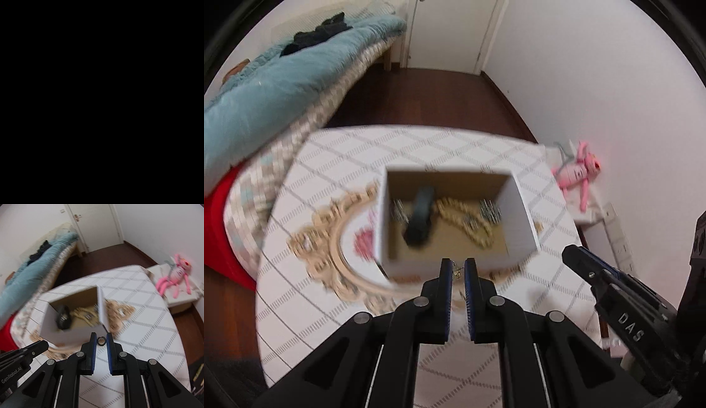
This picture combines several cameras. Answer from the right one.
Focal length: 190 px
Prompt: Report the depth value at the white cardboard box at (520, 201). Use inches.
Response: Around 9.4 in.

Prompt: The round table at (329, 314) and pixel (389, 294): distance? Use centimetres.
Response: 8.7 cm

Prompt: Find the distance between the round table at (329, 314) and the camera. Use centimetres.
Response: It's 17.4 cm away.

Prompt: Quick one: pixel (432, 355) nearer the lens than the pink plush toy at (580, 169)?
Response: Yes.

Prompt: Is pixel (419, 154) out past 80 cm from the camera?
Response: No.

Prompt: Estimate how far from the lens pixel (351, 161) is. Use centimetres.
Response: Looks like 29.7 cm.

